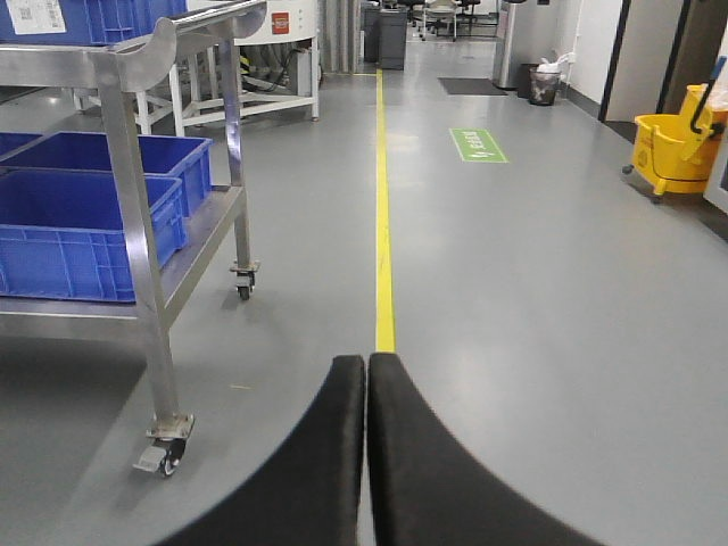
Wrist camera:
Input: Need depth of the surface at (203,171) from the camera. Answer in a sentence.
Output: That's 1.61 m.
Input: How far away does the surface at (656,90) sit from the point where this was shot? Answer in a sentence.
Output: It's roughly 4.20 m from the lens.
Input: Please report how much more distance separates the camera from the surface at (456,155) than from the surface at (114,510). Tell me briefly.
Output: Around 2.26 m, I think.
